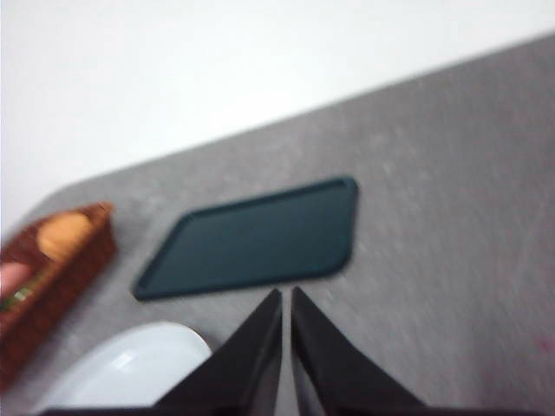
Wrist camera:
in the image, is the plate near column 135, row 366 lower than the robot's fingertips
yes

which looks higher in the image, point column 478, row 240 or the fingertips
point column 478, row 240

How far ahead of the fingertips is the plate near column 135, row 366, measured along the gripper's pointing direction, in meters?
0.179 meters

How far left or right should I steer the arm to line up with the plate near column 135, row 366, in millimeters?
137 millimeters to the left

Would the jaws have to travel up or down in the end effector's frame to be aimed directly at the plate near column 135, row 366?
down

